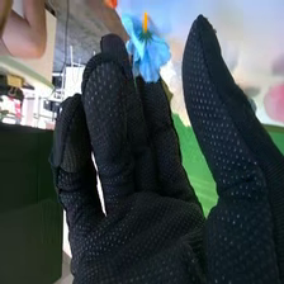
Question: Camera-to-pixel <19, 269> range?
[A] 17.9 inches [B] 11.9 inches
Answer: A

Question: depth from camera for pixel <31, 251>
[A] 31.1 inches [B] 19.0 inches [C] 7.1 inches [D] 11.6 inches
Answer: B

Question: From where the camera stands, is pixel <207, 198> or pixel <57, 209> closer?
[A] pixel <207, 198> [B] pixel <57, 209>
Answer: B

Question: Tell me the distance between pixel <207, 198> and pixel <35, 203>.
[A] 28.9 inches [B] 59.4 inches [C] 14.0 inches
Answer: A

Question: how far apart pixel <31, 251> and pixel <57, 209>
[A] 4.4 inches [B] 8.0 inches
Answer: A

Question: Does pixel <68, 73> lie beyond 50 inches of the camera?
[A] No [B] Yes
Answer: B

